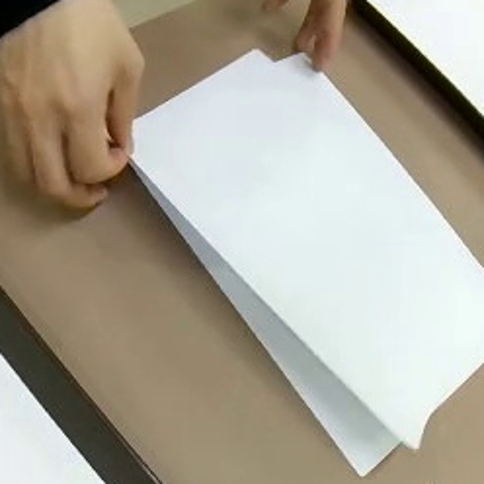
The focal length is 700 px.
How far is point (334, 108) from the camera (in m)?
0.56
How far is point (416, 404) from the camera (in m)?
0.47
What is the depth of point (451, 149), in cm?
58.9
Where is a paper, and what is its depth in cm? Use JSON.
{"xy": [443, 8], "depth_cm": 67.0}
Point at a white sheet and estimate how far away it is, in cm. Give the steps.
Pixel: (356, 283)
Edge pixels: (207, 79), (444, 399)
Span in the image = sqrt((444 - 207)^2 + (399 - 79)^2) = 398 px
True span: about 30.3 cm
Distance from the camera = focal length * true span / span in the image = 700 * 30.3 / 398 = 53.3 cm
